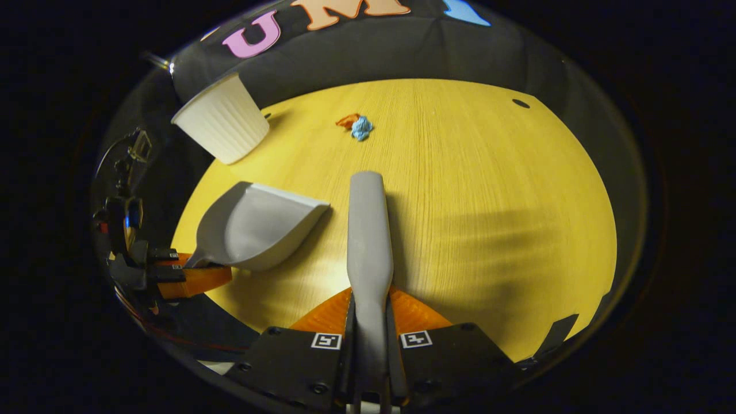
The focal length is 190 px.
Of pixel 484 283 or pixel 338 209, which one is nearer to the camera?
pixel 484 283

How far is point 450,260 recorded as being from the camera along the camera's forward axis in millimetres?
177

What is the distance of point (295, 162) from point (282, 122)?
0.896 feet

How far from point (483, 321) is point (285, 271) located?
0.803 feet

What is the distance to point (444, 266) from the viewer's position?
0.575 ft

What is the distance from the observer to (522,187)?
0.198 metres

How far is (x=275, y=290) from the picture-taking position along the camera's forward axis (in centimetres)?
19.9

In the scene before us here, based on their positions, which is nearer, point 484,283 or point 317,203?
point 484,283

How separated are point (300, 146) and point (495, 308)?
44.6cm

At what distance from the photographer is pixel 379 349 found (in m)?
0.081

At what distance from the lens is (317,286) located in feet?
0.631

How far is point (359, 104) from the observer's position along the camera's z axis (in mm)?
401

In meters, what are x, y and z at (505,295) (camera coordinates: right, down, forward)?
(0.147, 0.104, 0.139)

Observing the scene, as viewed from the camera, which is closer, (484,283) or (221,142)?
(484,283)

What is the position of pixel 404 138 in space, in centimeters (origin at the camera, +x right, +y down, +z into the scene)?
(6.1, -14.2, 29.0)

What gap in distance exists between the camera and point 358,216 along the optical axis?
0.468 feet

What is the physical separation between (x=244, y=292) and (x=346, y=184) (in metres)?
0.245

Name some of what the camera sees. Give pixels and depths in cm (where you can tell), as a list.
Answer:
- small grey broom (368,230): 13.4 cm
- white ribbed garbage bin (221,124)
- dustpan (256,227): 25.3 cm
